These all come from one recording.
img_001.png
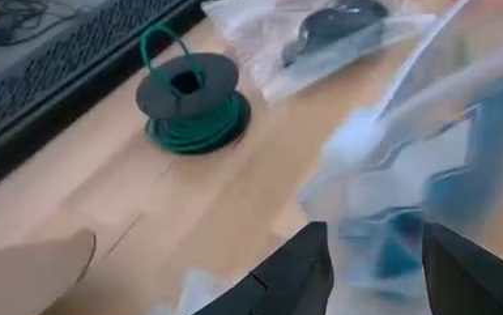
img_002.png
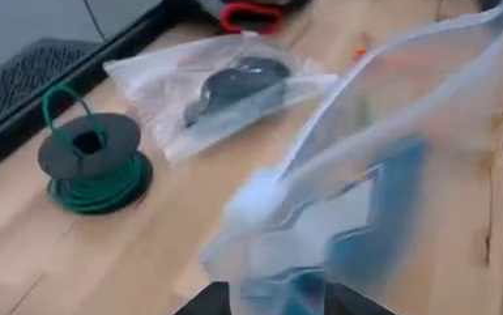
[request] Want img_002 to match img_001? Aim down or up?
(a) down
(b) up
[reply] (a) down
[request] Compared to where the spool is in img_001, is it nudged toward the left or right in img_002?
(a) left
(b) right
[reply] (a) left
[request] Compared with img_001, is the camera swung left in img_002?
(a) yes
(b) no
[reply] (b) no
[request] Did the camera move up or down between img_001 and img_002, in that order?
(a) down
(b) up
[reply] (b) up
